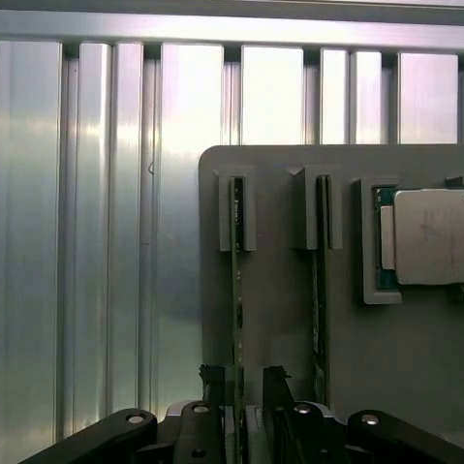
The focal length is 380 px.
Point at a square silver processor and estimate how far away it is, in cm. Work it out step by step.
Location: (436, 233)
Endpoints: (435, 190), (435, 284)
Size in the image = 284 - 190 = 94 px
Real size ≈ 4.2 cm
Distance from the camera = focal length · real size / size in the image = 380 · 4.2 / 94 = 17.0 cm
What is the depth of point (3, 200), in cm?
18.2
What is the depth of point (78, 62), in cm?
18.8
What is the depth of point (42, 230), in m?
0.182
